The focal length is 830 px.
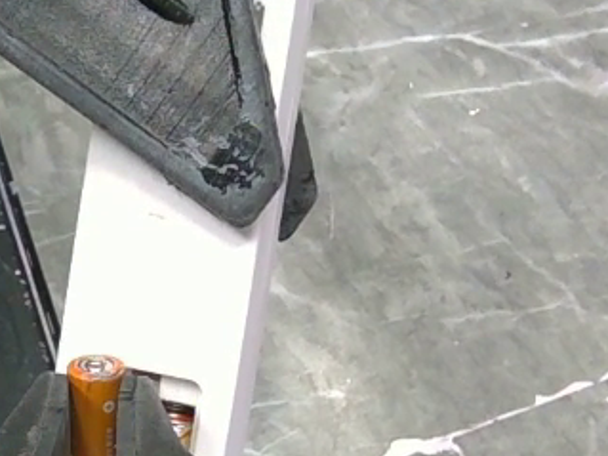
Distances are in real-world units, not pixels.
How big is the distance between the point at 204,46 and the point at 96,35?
0.020 m

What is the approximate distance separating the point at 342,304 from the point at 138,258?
0.701 ft

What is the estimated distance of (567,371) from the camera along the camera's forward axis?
34.5cm

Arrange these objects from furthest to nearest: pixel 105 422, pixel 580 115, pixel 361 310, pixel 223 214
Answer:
pixel 580 115 → pixel 361 310 → pixel 223 214 → pixel 105 422

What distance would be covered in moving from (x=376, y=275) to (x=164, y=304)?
0.220 meters

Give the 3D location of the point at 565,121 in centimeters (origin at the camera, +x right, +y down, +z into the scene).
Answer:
(10.8, -4.5, 38.8)

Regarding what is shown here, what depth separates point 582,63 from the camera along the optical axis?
15.71 inches

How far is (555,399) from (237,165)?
239 mm

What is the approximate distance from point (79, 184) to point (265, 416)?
5.45 inches

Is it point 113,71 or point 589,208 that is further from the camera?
point 589,208

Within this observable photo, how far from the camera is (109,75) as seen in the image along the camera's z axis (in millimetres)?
144

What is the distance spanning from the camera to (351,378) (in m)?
0.344

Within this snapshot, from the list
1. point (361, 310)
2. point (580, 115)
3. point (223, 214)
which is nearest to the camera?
point (223, 214)

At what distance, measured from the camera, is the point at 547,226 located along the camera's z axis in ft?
1.211

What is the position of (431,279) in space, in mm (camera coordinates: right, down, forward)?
(50, 22, 360)

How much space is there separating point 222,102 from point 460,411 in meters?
0.230

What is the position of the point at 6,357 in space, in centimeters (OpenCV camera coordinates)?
(-13.0, 5.6, 34.4)

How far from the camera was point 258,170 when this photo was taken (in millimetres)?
140

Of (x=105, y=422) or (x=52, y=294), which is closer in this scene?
(x=105, y=422)

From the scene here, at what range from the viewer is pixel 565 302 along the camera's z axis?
0.357 metres

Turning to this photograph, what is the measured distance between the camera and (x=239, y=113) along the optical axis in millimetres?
141

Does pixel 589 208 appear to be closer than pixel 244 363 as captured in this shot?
No

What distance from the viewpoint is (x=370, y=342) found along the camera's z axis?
0.350 metres
